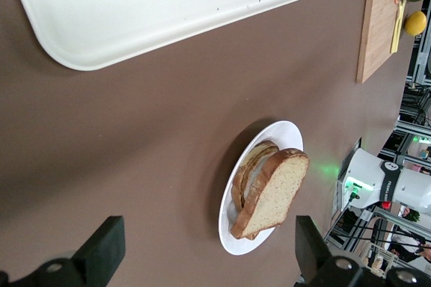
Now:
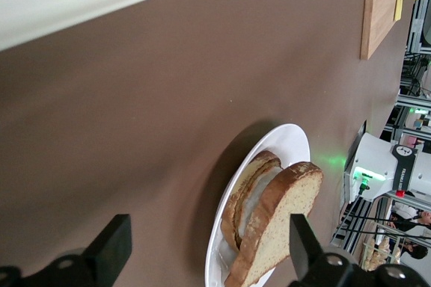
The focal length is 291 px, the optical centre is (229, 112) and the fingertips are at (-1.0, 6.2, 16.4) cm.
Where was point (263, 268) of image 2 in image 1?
[259, 225]
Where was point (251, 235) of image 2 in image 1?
[253, 194]
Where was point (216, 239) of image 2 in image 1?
[227, 199]
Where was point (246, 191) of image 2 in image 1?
[252, 165]
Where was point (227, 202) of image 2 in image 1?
[238, 171]
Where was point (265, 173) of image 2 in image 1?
[267, 154]
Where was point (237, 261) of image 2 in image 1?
[241, 214]
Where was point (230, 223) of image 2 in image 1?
[238, 186]
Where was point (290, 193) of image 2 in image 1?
[283, 167]
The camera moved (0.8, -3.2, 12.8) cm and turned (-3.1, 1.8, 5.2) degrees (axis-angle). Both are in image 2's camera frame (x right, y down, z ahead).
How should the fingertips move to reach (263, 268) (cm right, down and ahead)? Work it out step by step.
Same point in image 1: (259, 225)
Lens distortion: small
Without the rotation = (259, 225) rotated by (3.1, -1.8, -5.2) degrees = (258, 204)
Parallax in y = 204 - 268 = -64 px
Pixels from centre = 204 - 112 = 92 px
Depth = (focal length * move down - pixels from centre * move ahead) / parallax = (291 * (-3.2) - 92 * 12.8) / (-64) = (-931.2 - 1177.6) / (-64) = -2108.8 / (-64) = 33.0 cm
Right of the camera ~ 3.9 cm
Down from the camera ~ 17.9 cm
Offset = (right, down, depth) - fingertips = (3.9, 17.9, 33.0) - (-1.0, 6.2, 16.4) = (4.9, 11.7, 16.6) cm
Between the fingers? no
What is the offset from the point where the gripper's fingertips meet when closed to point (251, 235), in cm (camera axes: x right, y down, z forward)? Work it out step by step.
Same point in image 1: (253, 194)
Lens distortion: small
Without the rotation = (253, 194) rotated by (3.1, -1.8, -5.2) degrees = (250, 175)
Parallax in y = 175 - 235 = -60 px
Pixels from centre = 175 - 112 = 63 px
Depth = (focal length * move down - pixels from centre * move ahead) / parallax = (291 * (-3.2) - 63 * 12.8) / (-60) = (-931.2 - 806.4) / (-60) = -1737.6 / (-60) = 29.0 cm
Right of the camera ~ 2.3 cm
Down from the camera ~ 12.4 cm
Offset = (right, down, depth) - fingertips = (2.3, 12.4, 29.0) - (-1.0, 6.2, 16.4) = (3.3, 6.2, 12.6) cm
Between the fingers? no
